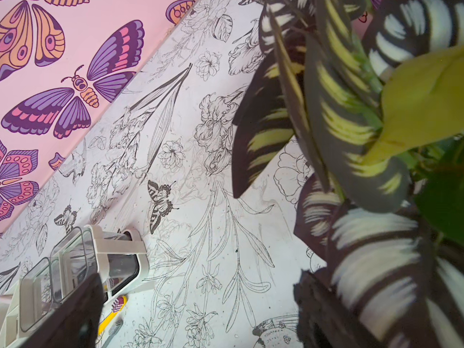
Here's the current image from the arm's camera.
(1) Measure the sideways offset of the holder at x=121, y=248 from the jaws.
Solution: left: 12.2 centimetres
(2) how far ahead of the gripper tips is the holder at x=121, y=248 along its axis
Solution: 20.9 centimetres
